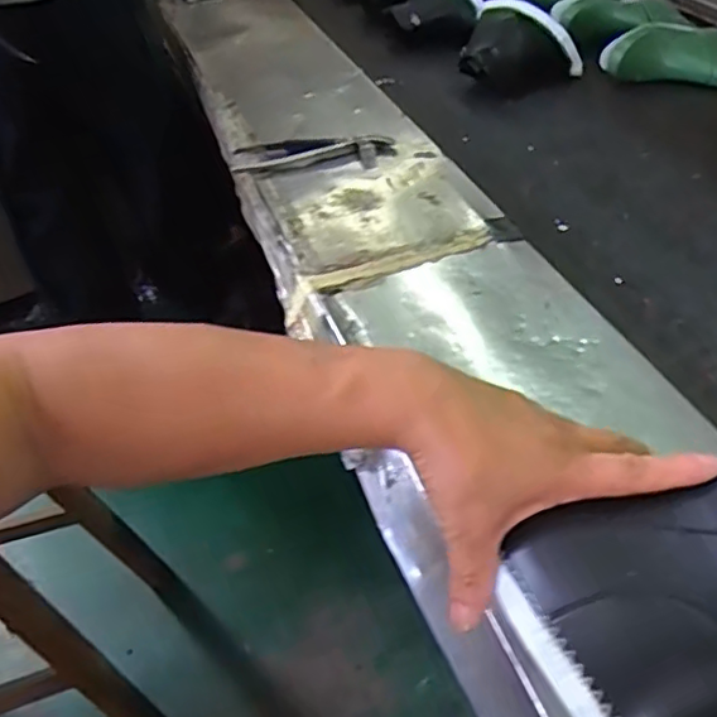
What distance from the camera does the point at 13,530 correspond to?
42.38 inches

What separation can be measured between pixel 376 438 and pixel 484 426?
57mm

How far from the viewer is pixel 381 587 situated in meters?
1.231

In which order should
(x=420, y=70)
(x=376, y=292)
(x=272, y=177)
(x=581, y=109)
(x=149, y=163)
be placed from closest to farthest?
(x=376, y=292) → (x=272, y=177) → (x=581, y=109) → (x=420, y=70) → (x=149, y=163)

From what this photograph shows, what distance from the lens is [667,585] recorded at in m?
0.357

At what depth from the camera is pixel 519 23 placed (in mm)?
1089

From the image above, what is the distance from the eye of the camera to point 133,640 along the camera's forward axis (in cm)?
115.3

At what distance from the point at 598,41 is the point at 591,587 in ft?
3.421

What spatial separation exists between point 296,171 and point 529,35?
1.574ft

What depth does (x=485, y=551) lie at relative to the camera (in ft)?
1.277

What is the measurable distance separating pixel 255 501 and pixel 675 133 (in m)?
0.888

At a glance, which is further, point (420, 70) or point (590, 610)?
point (420, 70)

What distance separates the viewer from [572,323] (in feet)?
2.092

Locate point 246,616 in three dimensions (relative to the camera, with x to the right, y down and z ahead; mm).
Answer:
(-188, 437, 1255)

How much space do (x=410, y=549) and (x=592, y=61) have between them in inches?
37.44

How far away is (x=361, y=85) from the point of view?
1.037 m

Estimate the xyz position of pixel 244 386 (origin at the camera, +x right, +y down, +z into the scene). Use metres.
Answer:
(-0.056, 0.014, 0.366)

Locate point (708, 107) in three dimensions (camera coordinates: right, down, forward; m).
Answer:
(0.521, -0.372, 1.052)

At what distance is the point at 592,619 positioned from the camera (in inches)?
14.18

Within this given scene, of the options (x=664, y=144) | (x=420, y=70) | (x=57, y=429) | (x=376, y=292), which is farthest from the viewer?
(x=420, y=70)

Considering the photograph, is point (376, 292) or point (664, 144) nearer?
point (376, 292)

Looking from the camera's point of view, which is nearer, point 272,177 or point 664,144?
point 272,177

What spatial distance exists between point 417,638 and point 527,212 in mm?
693
